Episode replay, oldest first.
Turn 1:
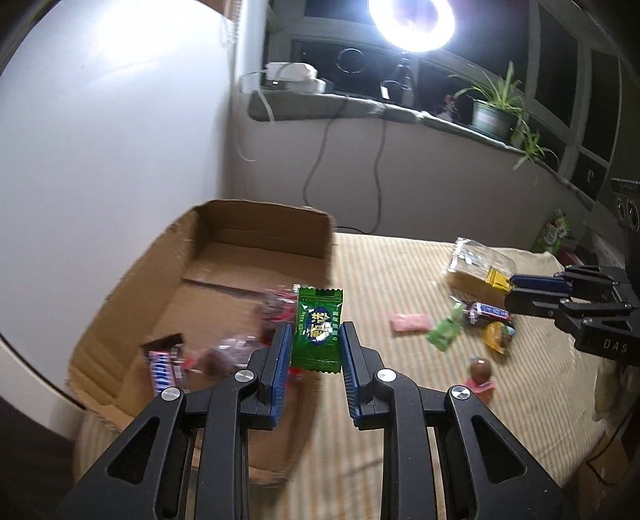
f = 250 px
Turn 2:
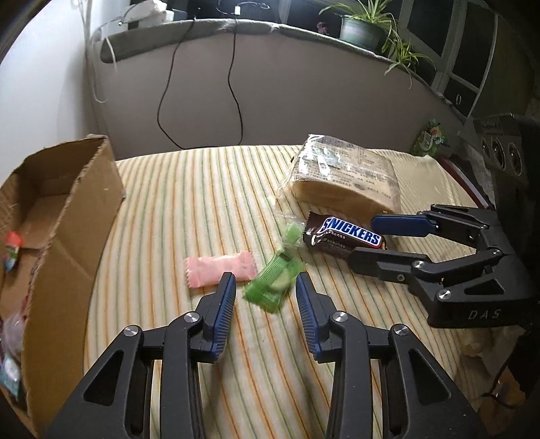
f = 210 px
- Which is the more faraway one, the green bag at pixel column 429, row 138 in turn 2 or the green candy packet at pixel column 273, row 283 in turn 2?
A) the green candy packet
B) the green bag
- B
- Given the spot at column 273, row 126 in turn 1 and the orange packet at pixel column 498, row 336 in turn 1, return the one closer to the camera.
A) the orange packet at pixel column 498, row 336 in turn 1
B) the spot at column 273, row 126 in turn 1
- A
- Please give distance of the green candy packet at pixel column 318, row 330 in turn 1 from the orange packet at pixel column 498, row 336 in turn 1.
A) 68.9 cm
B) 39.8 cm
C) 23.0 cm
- C
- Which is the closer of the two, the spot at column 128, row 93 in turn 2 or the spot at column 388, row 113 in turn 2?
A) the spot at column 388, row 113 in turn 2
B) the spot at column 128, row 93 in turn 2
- B
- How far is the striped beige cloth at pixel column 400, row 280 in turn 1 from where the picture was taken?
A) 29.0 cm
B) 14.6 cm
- A
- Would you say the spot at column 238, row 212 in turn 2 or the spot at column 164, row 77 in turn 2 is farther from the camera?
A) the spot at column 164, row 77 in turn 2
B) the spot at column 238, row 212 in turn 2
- A
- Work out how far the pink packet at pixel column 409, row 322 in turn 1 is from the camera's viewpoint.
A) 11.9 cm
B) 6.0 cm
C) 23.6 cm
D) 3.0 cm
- C
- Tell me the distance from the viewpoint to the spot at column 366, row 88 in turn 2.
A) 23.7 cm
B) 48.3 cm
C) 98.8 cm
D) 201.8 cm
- B
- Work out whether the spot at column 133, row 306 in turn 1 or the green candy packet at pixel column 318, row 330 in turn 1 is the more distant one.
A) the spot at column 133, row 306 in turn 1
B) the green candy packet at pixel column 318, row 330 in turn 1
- A
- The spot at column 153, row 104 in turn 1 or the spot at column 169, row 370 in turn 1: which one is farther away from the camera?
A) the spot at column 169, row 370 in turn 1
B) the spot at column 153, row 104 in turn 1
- B
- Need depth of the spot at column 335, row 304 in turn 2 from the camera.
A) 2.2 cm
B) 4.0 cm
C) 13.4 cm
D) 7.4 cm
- C
